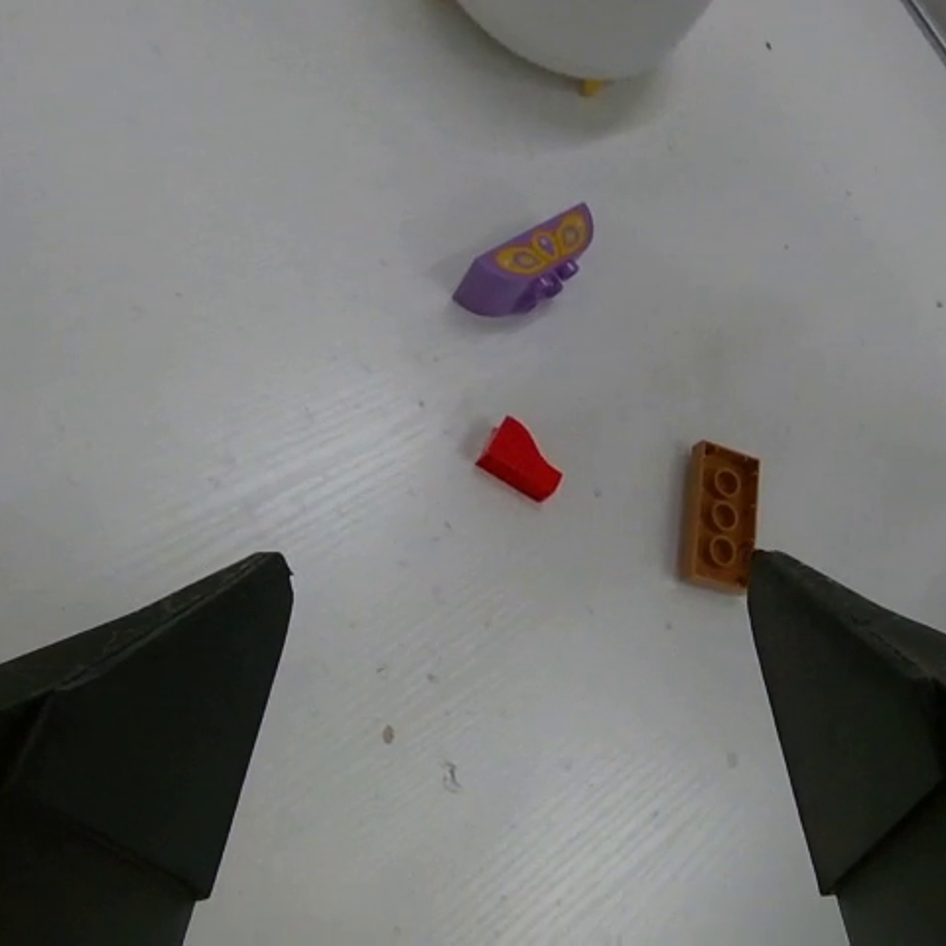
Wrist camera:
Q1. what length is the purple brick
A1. About 6.2 centimetres

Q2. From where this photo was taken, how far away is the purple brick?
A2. About 31.1 centimetres

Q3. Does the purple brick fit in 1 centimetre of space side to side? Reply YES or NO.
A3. NO

